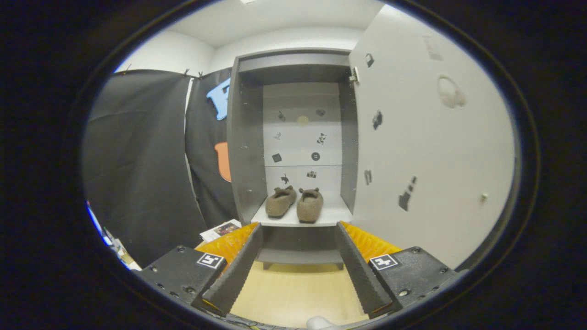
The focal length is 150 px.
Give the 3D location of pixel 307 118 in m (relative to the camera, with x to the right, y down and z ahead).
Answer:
(0.045, -0.279, 0.651)

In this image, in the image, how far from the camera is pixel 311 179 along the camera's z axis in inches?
27.70

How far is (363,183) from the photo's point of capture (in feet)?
1.309

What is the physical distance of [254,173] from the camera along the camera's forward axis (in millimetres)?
563

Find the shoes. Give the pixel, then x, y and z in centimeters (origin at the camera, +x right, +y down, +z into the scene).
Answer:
(310,208), at (3.9, 13.1, 44.7)

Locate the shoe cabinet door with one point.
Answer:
[435, 146]

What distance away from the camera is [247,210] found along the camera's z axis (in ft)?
1.519

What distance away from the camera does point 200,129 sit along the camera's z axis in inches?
37.08

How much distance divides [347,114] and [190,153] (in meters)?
1.116

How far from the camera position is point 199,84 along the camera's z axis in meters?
0.879

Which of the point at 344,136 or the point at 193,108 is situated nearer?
the point at 344,136

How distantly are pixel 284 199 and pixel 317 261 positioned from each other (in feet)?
1.017

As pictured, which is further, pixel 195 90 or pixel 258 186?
pixel 195 90

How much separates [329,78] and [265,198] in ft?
2.264

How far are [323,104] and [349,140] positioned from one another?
259 mm

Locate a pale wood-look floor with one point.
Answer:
(293, 293)

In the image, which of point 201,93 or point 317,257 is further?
point 201,93

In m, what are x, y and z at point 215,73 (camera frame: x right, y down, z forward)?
(-0.686, -0.937, 0.851)

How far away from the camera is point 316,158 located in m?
0.682

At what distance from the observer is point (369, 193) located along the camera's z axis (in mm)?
356
